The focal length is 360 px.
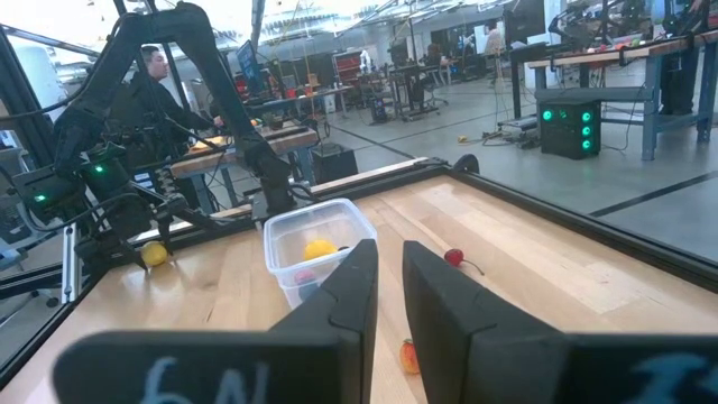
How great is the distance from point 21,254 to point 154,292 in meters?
2.561

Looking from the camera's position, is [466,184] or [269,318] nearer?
[269,318]

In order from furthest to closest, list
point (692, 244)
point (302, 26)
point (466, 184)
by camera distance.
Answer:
point (302, 26)
point (692, 244)
point (466, 184)

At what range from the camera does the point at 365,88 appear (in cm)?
466.2

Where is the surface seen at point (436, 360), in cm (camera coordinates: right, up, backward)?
(1.7, -3.5, -7.8)

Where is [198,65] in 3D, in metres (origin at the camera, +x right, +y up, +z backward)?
(-0.277, 0.231, -0.625)

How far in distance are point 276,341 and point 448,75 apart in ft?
17.134

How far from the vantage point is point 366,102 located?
4716 millimetres

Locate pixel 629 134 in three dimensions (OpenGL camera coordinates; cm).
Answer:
(255.1, 61.4, -339.3)

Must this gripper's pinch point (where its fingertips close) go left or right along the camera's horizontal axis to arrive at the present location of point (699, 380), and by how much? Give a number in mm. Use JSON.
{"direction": "right", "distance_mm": 23}

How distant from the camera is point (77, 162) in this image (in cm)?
56.9

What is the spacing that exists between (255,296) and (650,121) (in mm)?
3458

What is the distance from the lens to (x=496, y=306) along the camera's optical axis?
0.066 metres

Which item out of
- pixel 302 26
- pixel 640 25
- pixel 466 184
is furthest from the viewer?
pixel 302 26

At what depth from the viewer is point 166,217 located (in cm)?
65.8

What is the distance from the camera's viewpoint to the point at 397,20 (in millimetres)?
4566

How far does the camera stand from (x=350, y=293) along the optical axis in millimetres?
71

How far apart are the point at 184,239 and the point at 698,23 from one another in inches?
156.22

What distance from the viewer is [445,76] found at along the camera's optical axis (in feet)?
15.902

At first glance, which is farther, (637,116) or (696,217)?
(637,116)

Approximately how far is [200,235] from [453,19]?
4834 mm

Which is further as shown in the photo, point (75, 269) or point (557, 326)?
point (75, 269)

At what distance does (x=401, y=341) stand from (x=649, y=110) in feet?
11.241

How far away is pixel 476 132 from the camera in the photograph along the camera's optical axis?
4131 mm

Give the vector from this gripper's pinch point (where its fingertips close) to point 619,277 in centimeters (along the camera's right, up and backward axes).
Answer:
(25.9, -6.2, -26.3)

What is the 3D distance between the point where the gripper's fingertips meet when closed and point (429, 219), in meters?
0.509

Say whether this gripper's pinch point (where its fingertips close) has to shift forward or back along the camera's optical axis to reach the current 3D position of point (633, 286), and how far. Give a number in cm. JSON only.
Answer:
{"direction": "forward", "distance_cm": 24.7}
